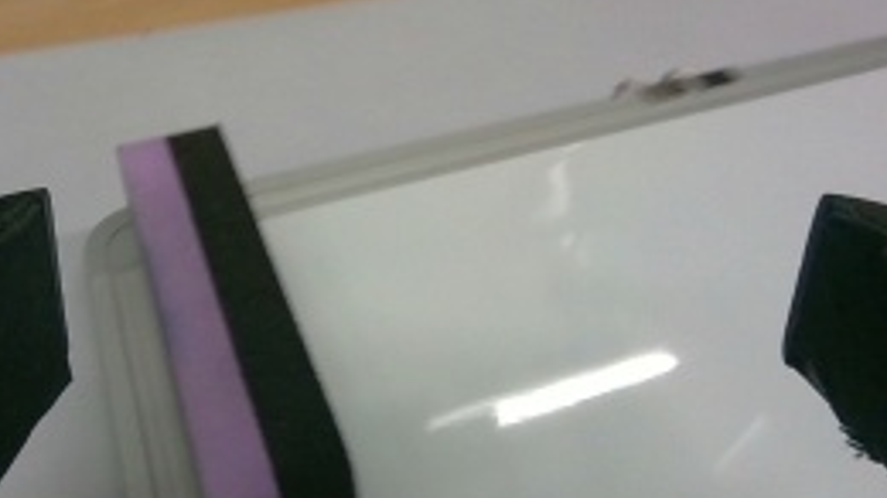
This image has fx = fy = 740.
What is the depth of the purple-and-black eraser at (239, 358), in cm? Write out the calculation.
Physical size ≈ 2.6 cm
Endpoints: (175, 374), (301, 343)
Size in pixels = √((301 − 175)² + (374 − 343)²) = 130 px
Distance = focal length × physical size ÷ size in pixels = 740 × 2.6 ÷ 130 = 14.8 cm
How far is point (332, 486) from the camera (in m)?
0.139
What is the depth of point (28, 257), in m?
0.081
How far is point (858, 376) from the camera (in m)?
0.080
